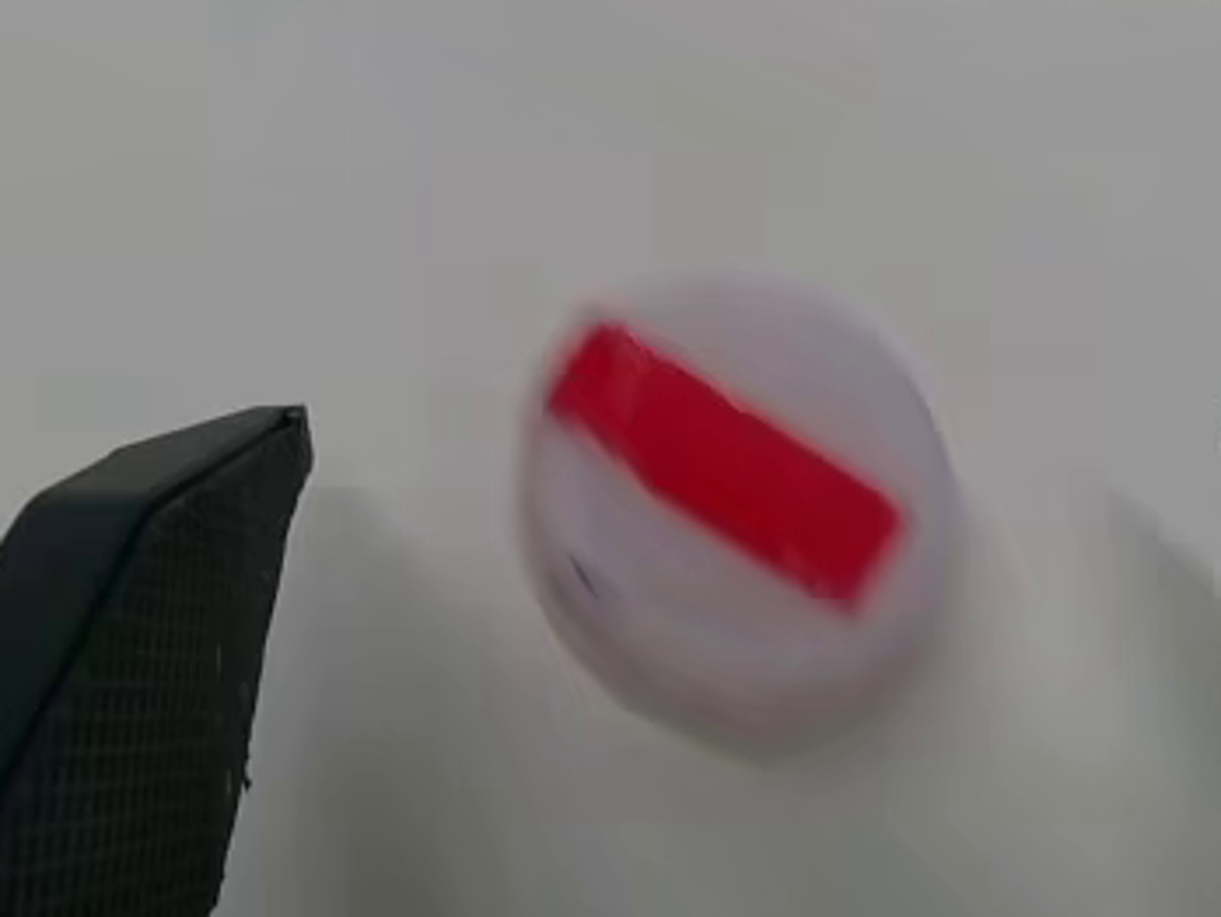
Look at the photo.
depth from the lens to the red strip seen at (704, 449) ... 4.3 in
